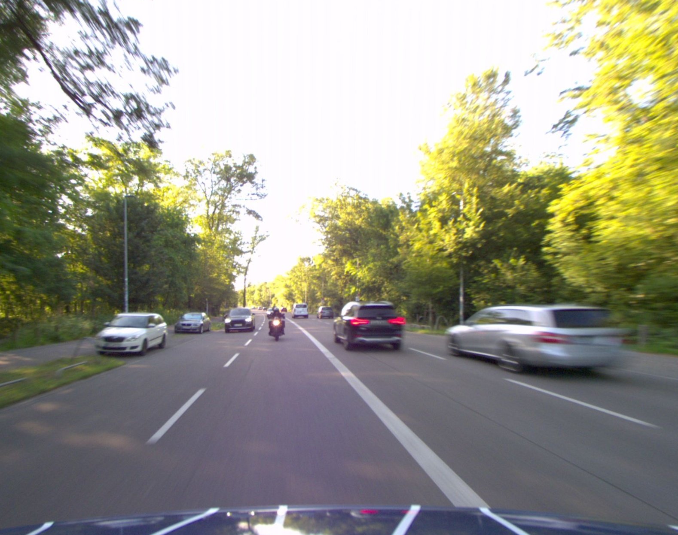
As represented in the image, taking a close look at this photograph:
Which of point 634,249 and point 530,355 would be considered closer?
point 530,355

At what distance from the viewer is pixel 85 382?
8.35 metres

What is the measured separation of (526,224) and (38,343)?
90.1 ft

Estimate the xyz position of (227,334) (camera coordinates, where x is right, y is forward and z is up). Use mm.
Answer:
(-7357, 24140, -4310)

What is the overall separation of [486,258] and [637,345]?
20.0m

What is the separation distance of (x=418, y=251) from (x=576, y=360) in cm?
1585

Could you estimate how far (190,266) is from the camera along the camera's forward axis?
1695 inches

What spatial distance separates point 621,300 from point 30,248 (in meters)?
28.5

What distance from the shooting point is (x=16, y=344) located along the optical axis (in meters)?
13.0

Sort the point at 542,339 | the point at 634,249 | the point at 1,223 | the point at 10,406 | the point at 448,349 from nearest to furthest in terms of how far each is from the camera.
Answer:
the point at 10,406, the point at 542,339, the point at 1,223, the point at 448,349, the point at 634,249

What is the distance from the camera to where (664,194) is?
660 inches

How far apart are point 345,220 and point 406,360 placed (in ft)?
194

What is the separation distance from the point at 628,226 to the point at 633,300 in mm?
3446

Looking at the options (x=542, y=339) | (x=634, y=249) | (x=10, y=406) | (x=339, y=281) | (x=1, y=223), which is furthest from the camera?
(x=339, y=281)

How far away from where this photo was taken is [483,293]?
2449 cm

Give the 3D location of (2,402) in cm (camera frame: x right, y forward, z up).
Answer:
(-612, 606, -241)

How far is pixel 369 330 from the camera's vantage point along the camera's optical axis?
10.8 meters

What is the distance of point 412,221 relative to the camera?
2763 centimetres

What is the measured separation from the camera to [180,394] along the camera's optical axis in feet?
23.7

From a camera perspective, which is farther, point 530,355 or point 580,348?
point 530,355

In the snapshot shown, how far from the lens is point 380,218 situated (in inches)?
2098

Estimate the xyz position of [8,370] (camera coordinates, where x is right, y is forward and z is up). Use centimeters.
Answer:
(-911, 927, -277)

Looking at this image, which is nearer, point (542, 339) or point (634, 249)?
point (542, 339)
